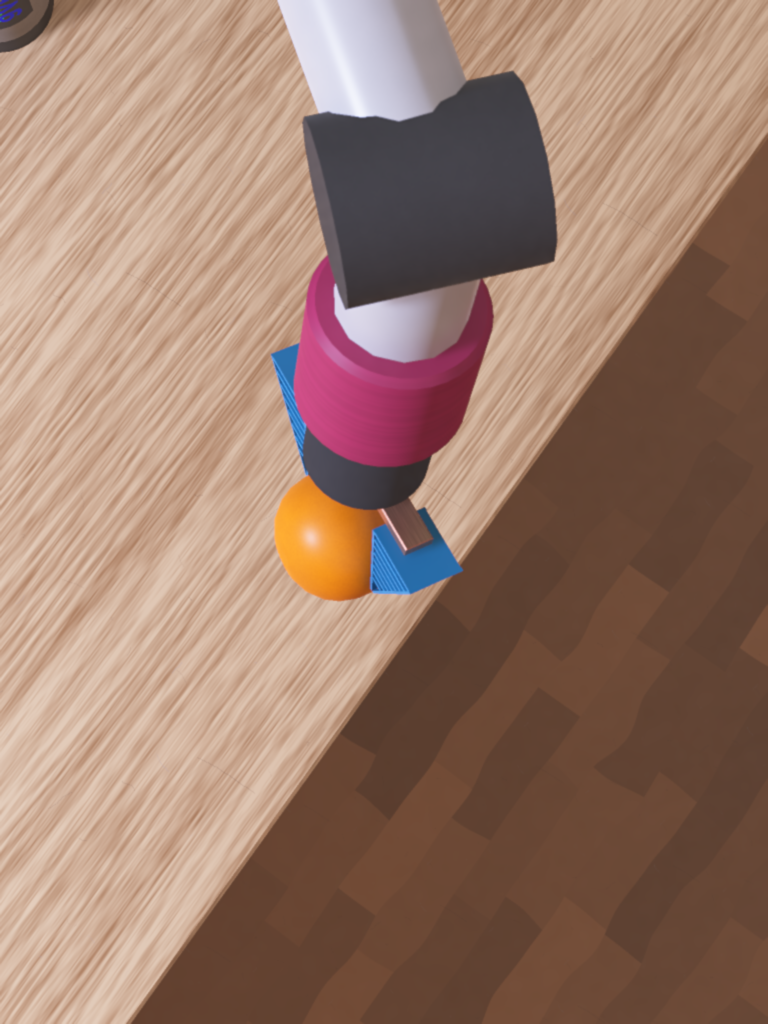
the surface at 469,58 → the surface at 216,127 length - 15.2 cm
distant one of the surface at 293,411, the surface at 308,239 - The surface at 308,239
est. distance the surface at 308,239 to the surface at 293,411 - 22.3 cm
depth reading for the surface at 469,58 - 103.2 cm
